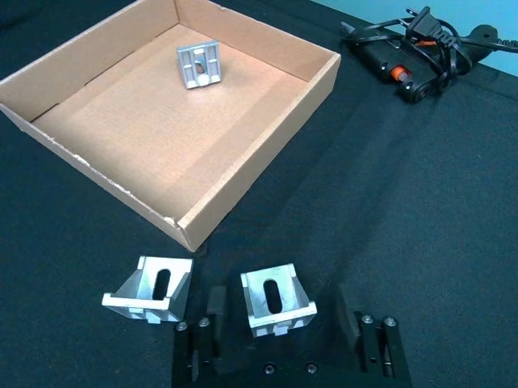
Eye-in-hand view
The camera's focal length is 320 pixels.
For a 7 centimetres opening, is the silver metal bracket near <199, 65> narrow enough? yes
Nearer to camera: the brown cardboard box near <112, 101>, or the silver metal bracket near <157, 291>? the silver metal bracket
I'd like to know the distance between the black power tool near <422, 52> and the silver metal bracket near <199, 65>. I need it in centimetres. 20.2 centimetres
